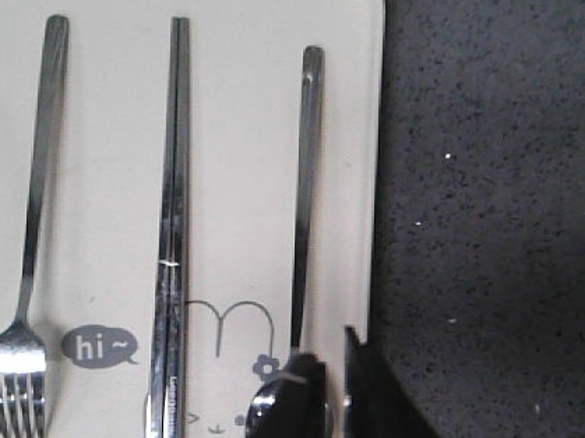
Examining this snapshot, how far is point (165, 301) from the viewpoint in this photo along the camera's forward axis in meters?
0.293

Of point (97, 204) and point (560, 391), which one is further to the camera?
point (97, 204)

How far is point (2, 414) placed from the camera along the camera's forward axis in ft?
0.948

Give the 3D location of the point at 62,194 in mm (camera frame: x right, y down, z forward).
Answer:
(-101, -11, 308)

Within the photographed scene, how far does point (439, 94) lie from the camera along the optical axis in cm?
30.0

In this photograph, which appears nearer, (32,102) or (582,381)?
(582,381)

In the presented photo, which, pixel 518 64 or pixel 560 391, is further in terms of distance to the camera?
pixel 518 64

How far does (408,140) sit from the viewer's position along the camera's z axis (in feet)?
0.980

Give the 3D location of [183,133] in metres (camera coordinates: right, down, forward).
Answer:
(-0.048, -0.038, 0.305)

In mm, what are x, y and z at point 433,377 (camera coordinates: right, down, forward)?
(58, 66, 283)

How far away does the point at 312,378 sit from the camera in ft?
0.337

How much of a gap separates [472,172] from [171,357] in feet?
0.493

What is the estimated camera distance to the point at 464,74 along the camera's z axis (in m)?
0.300

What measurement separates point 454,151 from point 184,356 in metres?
0.145

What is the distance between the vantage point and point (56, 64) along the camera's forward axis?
0.313 metres

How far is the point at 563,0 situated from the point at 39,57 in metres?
0.235

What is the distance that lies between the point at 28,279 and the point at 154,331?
5.7 centimetres

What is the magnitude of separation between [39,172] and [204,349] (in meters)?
0.106

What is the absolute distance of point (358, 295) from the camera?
0.931 feet

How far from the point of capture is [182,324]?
29.3 cm

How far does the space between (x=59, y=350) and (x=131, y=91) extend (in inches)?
4.60
